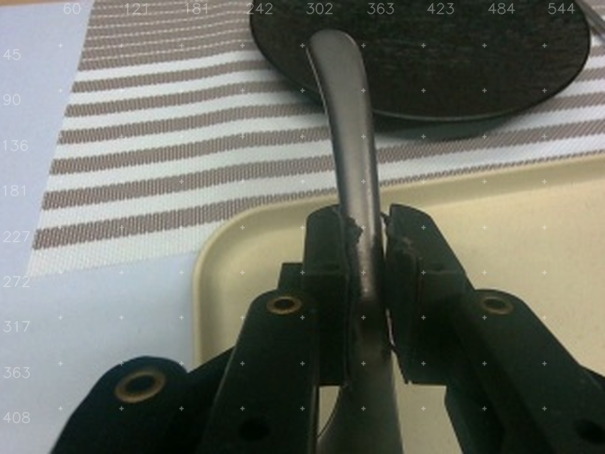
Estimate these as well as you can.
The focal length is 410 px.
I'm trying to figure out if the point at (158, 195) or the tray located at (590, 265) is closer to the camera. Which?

the tray located at (590, 265)

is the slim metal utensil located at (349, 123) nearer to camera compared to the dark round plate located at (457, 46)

yes

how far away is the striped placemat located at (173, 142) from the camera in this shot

23.0 cm

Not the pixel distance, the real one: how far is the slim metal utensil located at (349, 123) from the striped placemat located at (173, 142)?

14.3 cm

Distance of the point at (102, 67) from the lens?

27.2 cm

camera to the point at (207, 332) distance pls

15.6 cm

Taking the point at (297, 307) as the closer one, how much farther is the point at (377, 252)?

2.7 cm

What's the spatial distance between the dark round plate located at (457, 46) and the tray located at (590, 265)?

16.0 cm

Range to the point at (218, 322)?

16.2 cm

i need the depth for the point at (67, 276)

18.5 cm

